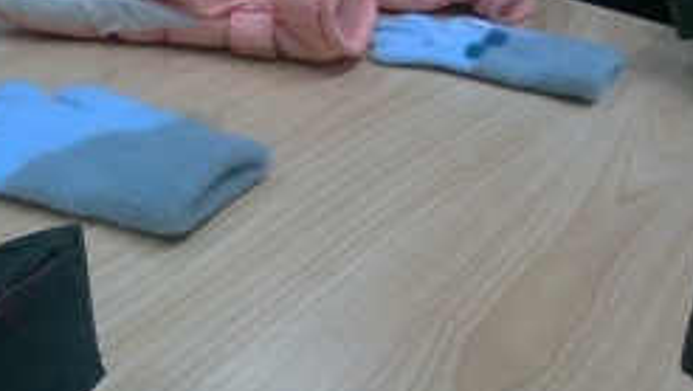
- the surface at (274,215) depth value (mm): 211
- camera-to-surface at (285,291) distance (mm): 181
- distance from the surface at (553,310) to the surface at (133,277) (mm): 126
